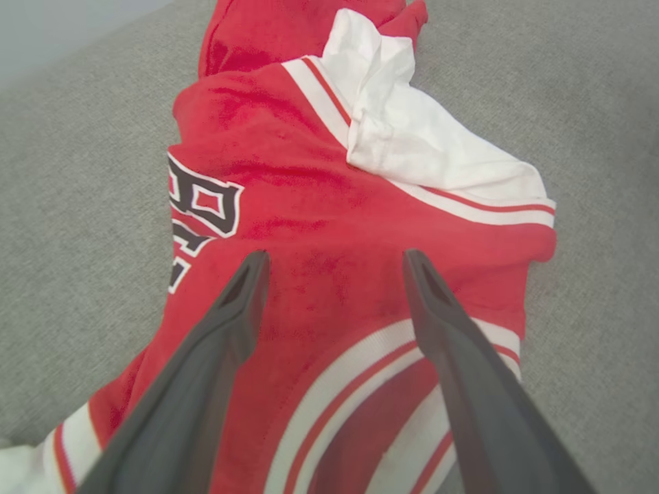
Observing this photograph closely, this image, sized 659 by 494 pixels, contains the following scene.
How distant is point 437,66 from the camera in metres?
0.223

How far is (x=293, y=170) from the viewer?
0.158 m

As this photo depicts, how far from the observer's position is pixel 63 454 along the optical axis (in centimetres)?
12.4

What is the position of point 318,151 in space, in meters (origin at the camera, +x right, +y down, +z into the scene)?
(-0.005, -0.047, 0.163)

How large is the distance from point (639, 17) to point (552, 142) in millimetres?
205

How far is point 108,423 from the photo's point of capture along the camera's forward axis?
0.412 feet

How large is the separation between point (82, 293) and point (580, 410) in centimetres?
23.7

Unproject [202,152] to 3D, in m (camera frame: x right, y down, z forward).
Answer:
(-0.058, -0.044, 0.155)

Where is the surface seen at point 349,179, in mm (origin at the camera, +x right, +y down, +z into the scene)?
(10, -33, 163)

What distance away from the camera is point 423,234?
0.157m

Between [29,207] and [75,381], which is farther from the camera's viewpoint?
[29,207]

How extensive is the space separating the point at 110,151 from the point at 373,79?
0.161m

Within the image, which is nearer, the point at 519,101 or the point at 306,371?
the point at 306,371

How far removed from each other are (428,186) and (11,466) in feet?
0.697

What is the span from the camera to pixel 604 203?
18.0 cm

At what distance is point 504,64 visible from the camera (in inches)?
8.81

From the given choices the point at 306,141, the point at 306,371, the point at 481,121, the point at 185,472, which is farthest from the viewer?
the point at 481,121

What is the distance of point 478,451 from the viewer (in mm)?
59

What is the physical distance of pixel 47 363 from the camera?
15.0 cm

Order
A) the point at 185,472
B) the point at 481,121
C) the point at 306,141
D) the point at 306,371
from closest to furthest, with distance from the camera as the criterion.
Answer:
the point at 185,472 → the point at 306,371 → the point at 306,141 → the point at 481,121

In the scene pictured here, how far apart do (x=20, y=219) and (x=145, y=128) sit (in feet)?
0.276

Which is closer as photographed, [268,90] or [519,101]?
[268,90]

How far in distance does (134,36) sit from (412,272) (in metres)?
0.316
